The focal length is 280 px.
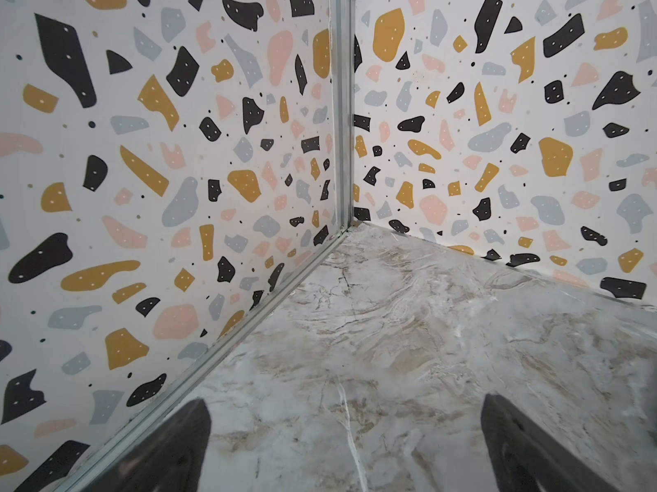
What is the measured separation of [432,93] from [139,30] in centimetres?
40.4

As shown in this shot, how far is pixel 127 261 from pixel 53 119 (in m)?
0.136

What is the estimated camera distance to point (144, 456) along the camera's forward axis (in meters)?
0.071

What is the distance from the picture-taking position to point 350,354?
1.198 ft

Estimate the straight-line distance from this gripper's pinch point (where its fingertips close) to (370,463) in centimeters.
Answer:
23.2

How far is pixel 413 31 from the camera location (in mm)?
445

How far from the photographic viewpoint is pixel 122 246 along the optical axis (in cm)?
31.8

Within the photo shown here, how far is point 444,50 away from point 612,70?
21.8 centimetres

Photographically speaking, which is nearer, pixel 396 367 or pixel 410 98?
pixel 396 367

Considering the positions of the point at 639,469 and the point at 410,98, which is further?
the point at 410,98

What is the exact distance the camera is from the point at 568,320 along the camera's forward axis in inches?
15.11

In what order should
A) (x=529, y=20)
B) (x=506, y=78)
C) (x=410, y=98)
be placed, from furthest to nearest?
(x=410, y=98) → (x=506, y=78) → (x=529, y=20)

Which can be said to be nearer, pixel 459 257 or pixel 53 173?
pixel 53 173

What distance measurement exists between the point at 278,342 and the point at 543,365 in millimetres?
356

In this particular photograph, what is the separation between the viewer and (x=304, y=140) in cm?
51.4

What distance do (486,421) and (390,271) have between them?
41.6 centimetres

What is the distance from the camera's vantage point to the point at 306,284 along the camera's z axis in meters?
0.481

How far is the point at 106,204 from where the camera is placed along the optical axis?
29.8 centimetres

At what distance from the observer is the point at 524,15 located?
0.366 metres

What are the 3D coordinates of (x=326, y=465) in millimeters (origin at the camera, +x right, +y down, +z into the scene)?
(-1, 206, 266)

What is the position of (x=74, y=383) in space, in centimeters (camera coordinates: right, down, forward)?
(-27.2, 13.8, 30.7)

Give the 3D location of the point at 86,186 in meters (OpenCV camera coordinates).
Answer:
(-0.230, -0.053, 0.282)

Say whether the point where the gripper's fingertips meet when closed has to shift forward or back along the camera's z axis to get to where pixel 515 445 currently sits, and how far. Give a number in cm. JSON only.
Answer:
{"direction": "back", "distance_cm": 2.2}

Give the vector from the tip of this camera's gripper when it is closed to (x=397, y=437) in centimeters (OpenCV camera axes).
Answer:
(6.9, 13.7, 19.0)

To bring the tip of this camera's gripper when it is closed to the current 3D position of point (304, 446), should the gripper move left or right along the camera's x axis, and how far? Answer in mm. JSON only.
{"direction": "left", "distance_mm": 31}

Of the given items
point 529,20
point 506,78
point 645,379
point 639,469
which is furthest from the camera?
point 506,78

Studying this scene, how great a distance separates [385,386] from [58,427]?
14.15 inches
